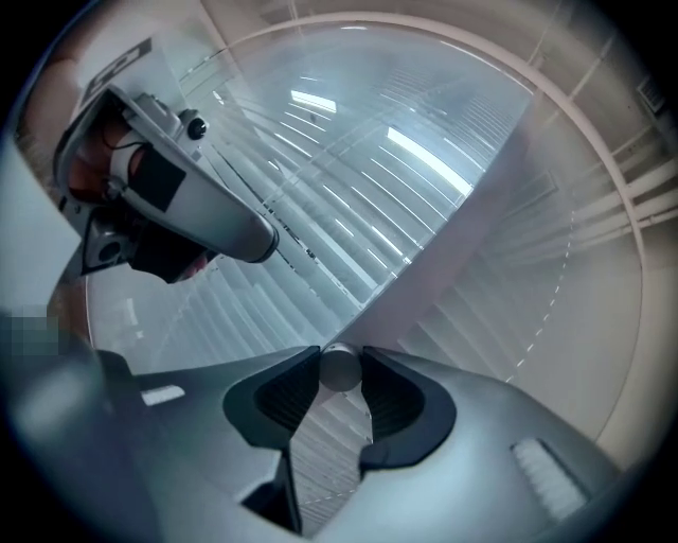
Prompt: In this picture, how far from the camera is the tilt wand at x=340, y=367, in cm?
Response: 10.4 cm

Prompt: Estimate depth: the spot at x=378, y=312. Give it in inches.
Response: 4.5 in

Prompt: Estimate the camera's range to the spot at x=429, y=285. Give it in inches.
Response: 4.7 in

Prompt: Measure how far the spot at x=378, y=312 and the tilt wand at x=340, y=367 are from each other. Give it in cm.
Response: 4.9 cm

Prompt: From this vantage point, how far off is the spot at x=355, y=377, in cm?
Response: 10.4 cm

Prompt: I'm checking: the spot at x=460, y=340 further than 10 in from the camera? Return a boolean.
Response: False

